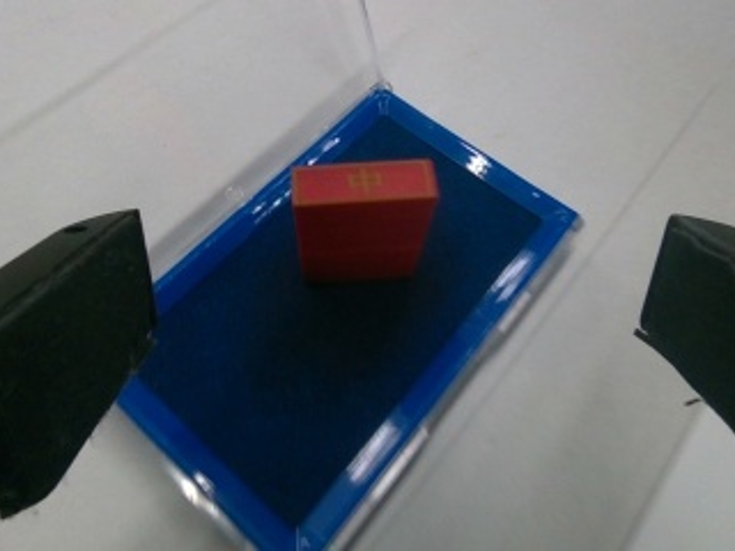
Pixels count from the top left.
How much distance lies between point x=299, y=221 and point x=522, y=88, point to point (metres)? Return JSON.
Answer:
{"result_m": 0.134}
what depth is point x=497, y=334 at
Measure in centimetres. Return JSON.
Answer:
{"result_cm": 15.6}
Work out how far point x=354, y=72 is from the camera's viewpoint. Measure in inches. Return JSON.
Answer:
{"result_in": 8.0}
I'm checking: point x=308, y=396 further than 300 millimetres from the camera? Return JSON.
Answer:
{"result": false}
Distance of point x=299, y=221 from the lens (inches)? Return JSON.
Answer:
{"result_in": 4.5}
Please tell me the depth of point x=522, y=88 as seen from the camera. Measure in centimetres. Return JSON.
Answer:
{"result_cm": 20.3}
